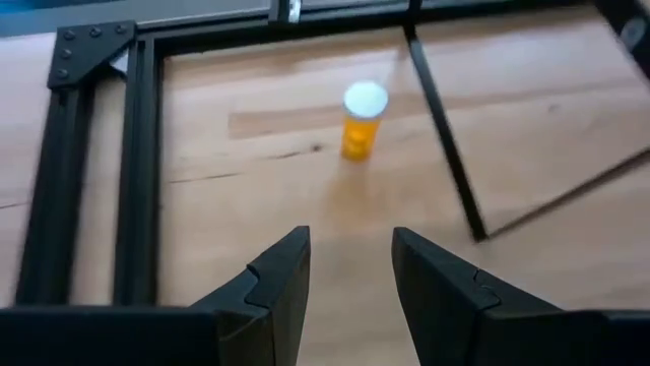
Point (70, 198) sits 227 millimeters from the camera.
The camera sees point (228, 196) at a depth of 242 millimeters.
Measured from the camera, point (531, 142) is 261 millimeters away.
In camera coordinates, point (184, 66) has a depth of 285 millimeters.
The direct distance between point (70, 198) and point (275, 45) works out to 201 millimeters.
